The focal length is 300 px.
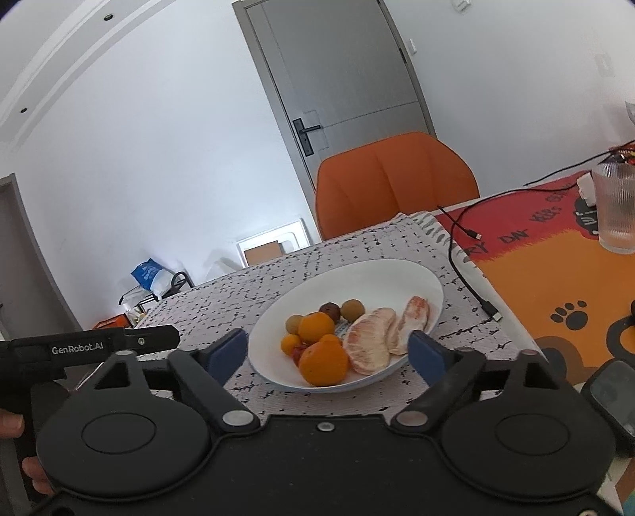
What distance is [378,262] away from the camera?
0.358 m

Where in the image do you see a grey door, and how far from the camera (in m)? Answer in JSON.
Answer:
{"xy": [341, 79], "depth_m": 1.493}

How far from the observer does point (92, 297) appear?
6.689 feet

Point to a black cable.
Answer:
(491, 309)

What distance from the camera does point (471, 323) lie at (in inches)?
9.96

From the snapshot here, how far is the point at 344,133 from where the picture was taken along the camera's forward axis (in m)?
1.619

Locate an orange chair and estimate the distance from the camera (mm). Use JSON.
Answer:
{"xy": [397, 179], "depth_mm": 831}

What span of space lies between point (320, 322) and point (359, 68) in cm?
168.8

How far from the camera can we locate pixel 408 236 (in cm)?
48.2

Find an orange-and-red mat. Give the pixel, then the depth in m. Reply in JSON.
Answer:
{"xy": [556, 274], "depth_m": 0.263}

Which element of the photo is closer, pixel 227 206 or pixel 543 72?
pixel 543 72

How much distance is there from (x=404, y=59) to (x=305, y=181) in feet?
3.230

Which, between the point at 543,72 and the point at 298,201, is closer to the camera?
the point at 543,72

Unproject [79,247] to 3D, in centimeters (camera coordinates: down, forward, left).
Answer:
(-12.5, 185.9, 209.3)

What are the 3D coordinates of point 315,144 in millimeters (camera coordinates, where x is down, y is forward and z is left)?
(-693, 1644, 65)

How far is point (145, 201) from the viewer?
5.801 ft

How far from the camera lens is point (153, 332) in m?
0.185

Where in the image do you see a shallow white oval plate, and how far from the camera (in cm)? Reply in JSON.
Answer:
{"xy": [397, 278], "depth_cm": 33.0}

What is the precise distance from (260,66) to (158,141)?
2.691ft

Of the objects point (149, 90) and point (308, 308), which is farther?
point (149, 90)

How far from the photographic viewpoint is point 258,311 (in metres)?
0.425

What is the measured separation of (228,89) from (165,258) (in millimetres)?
1245

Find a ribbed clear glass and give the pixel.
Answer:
[617,206]
